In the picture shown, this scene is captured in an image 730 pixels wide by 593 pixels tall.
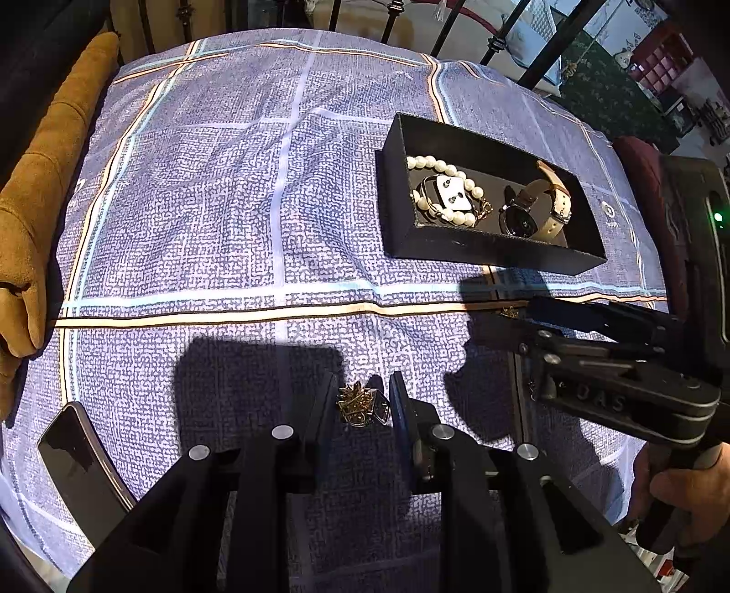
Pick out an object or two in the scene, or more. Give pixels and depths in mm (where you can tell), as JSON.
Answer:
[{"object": "small gold brooch", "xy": [358, 403], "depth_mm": 141}, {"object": "phone", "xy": [77, 461]}, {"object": "tan cushion", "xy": [41, 182]}, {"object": "beige-strap watch", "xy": [554, 192], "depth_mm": 156}, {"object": "white earring card", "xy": [451, 192], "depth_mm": 198}, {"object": "black jewelry box", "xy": [497, 255], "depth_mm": 176}]

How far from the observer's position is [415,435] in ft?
0.26

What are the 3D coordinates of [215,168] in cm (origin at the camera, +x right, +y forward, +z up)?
(-10.5, 16.1, 9.8)

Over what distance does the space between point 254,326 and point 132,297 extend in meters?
0.09

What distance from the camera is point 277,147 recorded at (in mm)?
174

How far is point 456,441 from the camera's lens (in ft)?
0.25

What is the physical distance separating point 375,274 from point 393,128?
0.343 feet

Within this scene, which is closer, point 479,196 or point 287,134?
point 287,134

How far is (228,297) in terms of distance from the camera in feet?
0.47

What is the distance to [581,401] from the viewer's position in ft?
0.28

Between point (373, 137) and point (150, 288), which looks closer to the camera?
point (150, 288)

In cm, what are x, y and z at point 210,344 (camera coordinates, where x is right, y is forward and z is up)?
(-8.2, 13.3, -2.0)

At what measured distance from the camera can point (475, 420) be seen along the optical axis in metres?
0.15

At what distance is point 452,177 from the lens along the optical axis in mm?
200

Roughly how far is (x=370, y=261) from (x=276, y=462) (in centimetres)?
13.0

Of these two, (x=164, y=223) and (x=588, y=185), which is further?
(x=588, y=185)

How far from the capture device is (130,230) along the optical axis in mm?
137

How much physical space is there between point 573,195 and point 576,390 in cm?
23.0
